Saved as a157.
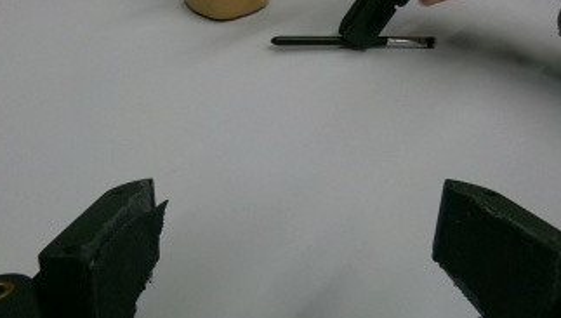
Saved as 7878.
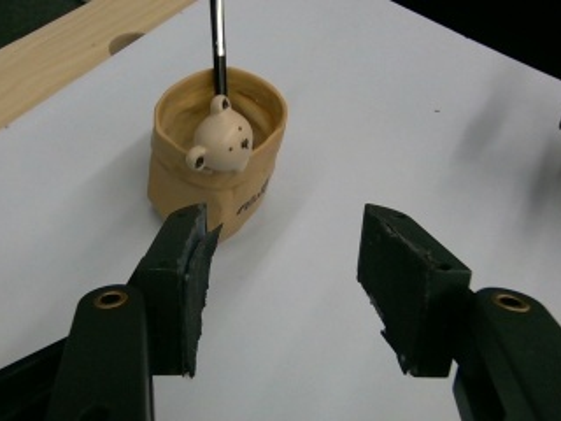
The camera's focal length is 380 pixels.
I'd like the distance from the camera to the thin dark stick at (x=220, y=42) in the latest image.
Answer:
about 0.212 m
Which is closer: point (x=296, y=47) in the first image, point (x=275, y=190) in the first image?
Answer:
point (x=275, y=190) in the first image
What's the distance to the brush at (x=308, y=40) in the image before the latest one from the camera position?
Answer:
about 0.313 m
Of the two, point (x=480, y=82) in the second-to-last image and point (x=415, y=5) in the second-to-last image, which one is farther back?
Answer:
point (x=415, y=5) in the second-to-last image
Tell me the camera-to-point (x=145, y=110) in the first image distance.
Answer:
about 0.244 m
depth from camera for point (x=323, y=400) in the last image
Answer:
about 0.215 m
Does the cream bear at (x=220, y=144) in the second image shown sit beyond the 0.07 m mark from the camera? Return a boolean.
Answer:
true
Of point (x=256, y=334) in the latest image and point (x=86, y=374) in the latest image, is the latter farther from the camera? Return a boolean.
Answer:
false
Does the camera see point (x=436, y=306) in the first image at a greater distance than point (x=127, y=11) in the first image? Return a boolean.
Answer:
false
